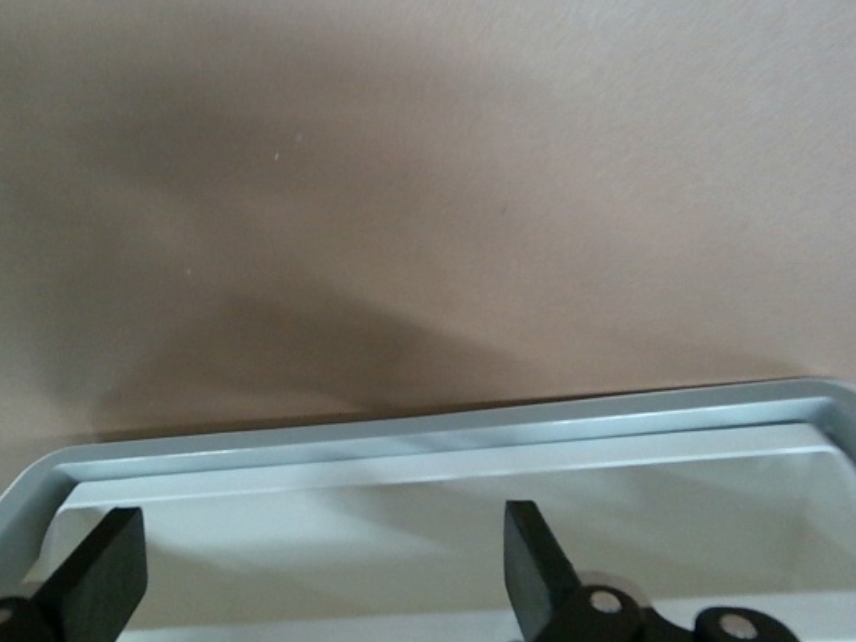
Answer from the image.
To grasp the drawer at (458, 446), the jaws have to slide right.
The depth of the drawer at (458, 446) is 8 inches.
